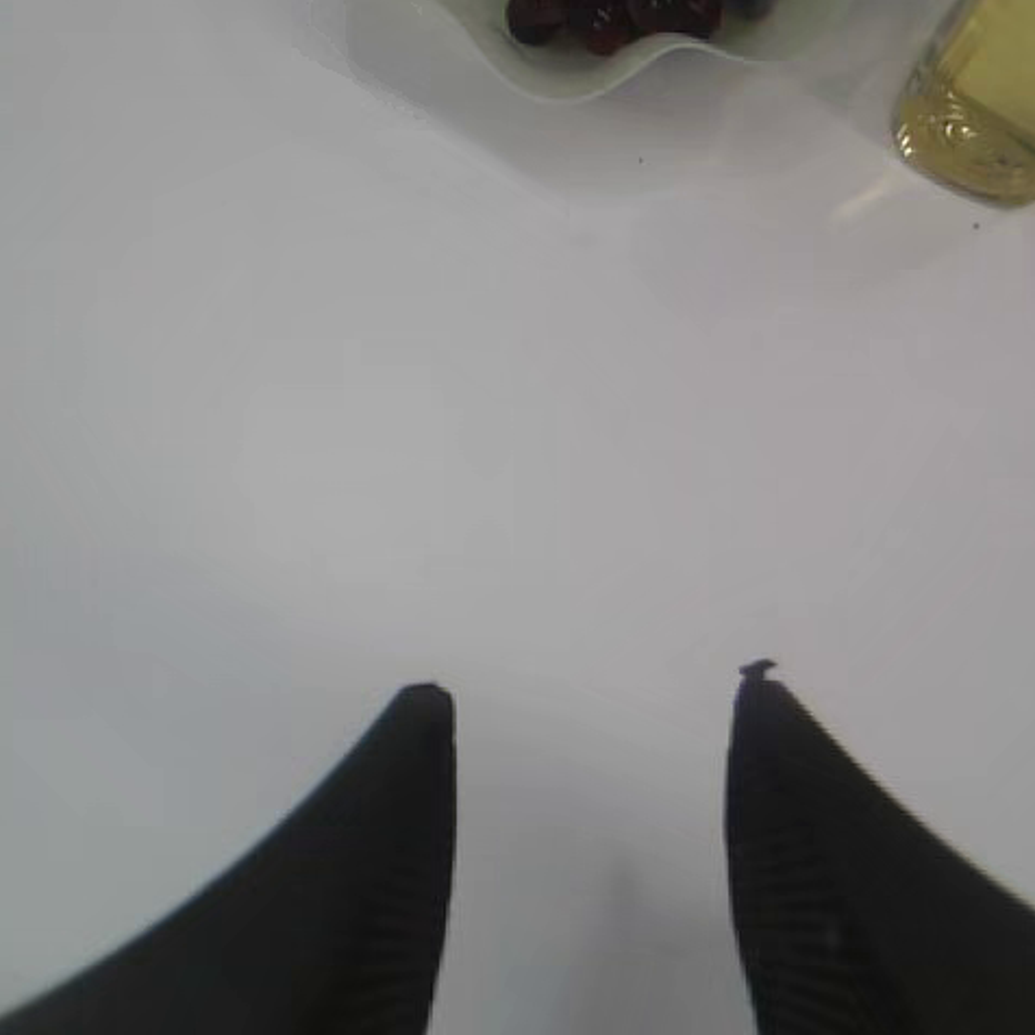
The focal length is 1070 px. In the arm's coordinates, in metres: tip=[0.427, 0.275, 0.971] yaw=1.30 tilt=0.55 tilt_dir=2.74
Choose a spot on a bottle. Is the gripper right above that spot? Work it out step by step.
Bottle: at (1031, 77)
Spot straight below the gripper: (525, 705)
Gap right in the picture ≈ 0.142 m
Gap up in the picture ≈ 0.181 m
Picture right, in the arm's axes = (cos(yaw), sin(yaw)) = (cos(1.30), sin(1.30)) = (0.267, 0.964)
Picture up, in the arm's axes = (-sin(yaw), cos(yaw)) = (-0.964, 0.267)
Move = gap right × picture right + gap up × picture up = 0.142 × (0.267, 0.964) + 0.181 × (-0.964, 0.267) = (-0.137, 0.185) m
New position = tip + move = (0.427, 0.275) + (-0.137, 0.185) = (0.290, 0.460) m
Length of the move = √((-0.137)² + 0.185²) = 0.230 m
Lined up (within 0.02 m)? 0.230 ≥ 0.02, so no
